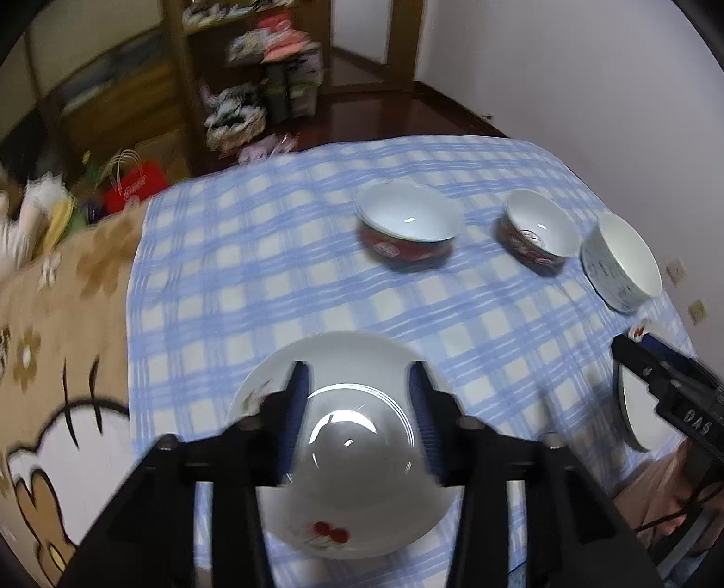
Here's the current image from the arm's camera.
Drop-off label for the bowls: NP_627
From where the camera stands, is the surface at <527, 313> or the surface at <226, 394> closer? The surface at <226, 394>
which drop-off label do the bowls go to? NP_627
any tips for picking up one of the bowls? Pinch the rim gently and keep it level.
How far away does the surface at <523, 112> sit from the point where this was shot? I need it in millimeters. Approx. 1099 millimeters
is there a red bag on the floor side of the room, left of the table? Yes, near the upper left.
Distance, the surface at <226, 394> to the blue checked cloth at <281, 282>? I need it in millimeters. Approx. 126 millimeters
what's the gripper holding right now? Nothing, the jaws are open.
Which object, the cherry plate at <345, 462> or the blue checked cloth at <281, 282>, has more distance to the camera? The blue checked cloth
